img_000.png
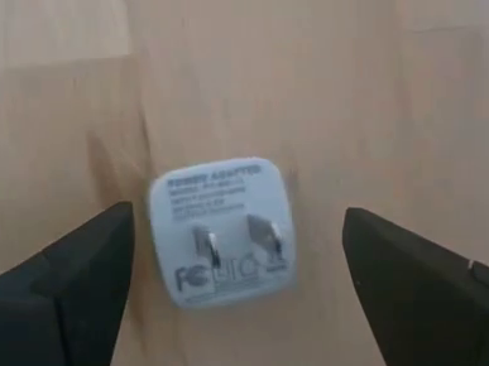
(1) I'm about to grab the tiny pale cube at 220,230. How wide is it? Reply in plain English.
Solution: The tiny pale cube at 220,230: about 1.2 inches.
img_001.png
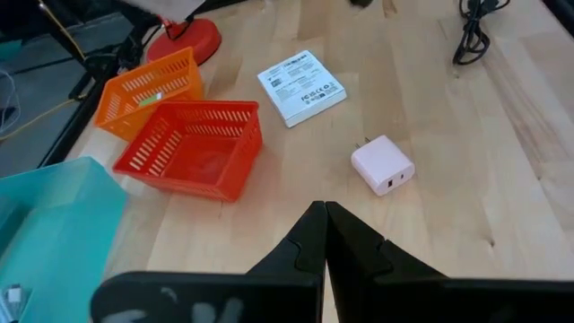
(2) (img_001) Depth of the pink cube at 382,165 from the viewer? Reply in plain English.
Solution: 10.8 inches, roughly.
